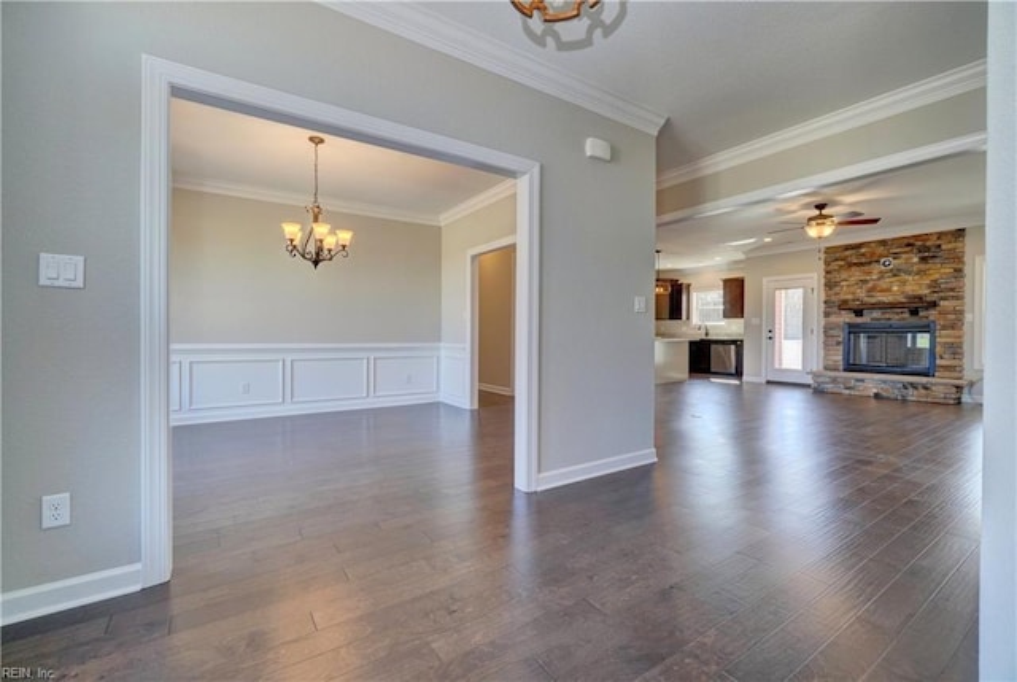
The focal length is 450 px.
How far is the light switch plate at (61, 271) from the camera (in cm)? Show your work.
Edges: (38, 271), (85, 271)
Actual size: about 18.0 cm
Apparent size = 85 - 38 = 47 px
Depth = focal length * actual size / apparent size = 450 * 18.0 / 47 = 172.3 cm
